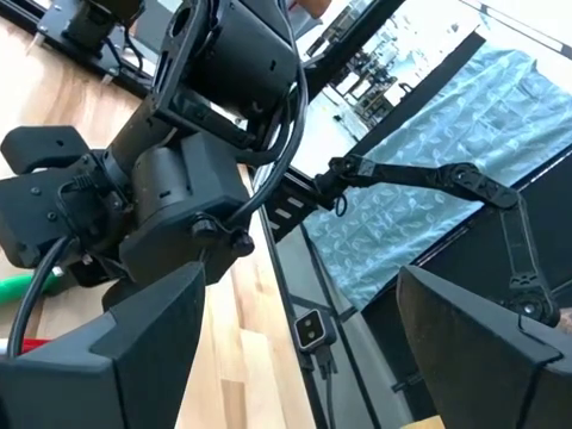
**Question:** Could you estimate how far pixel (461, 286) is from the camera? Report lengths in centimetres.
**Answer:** The camera is 218.5 centimetres from pixel (461, 286).

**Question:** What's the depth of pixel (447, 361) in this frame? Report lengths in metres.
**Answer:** That's 0.085 metres.

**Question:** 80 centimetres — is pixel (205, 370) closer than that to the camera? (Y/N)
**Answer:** Y

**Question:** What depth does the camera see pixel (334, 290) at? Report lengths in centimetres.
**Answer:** I'd estimate 271.2 centimetres.

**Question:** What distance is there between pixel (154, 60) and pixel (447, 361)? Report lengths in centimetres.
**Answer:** About 84.1 centimetres, straight-line.

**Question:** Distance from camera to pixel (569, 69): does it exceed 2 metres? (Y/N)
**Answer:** Y

